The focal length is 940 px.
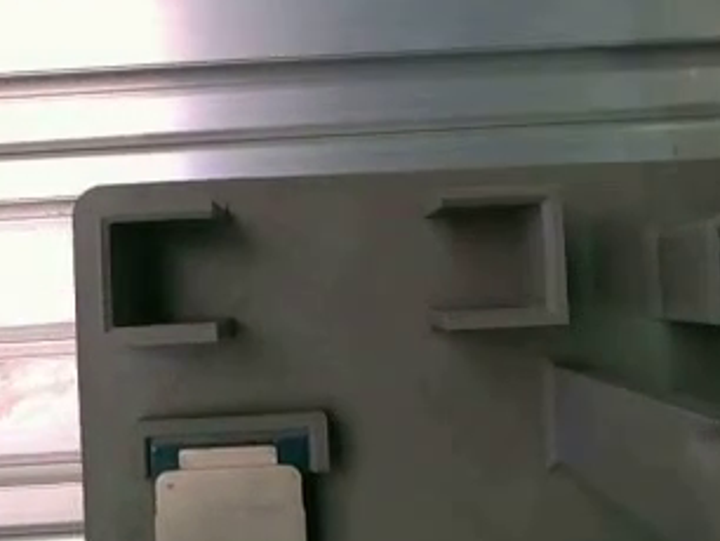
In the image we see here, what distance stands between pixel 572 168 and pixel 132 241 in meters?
0.136

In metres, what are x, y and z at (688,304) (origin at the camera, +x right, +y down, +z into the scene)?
(0.093, 0.010, 0.268)

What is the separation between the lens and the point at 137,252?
27.3 centimetres

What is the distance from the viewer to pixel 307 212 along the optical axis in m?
0.287

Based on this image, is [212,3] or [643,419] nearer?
[643,419]

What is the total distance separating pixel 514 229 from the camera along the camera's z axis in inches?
11.11

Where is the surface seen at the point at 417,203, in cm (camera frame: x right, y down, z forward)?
(1.8, -2.1, 28.8)

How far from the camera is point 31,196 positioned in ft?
0.951

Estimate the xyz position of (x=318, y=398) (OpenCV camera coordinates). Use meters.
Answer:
(-0.013, 0.039, 0.286)

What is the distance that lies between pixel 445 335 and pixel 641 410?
0.296 ft

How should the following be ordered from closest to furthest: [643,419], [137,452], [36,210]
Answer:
[643,419], [137,452], [36,210]

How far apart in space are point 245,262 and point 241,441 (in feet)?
0.177

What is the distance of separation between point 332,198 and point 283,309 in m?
0.037

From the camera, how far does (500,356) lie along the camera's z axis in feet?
0.946

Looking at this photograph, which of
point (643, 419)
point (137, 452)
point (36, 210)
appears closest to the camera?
point (643, 419)

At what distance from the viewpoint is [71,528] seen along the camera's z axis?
289 millimetres

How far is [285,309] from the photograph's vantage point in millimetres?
286

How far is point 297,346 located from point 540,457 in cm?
8.2

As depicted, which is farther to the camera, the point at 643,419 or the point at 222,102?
the point at 222,102

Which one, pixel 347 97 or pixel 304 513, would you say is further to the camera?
pixel 347 97

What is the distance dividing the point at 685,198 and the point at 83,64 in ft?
0.634

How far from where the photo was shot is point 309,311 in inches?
11.27

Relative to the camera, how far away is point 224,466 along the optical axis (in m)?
0.270
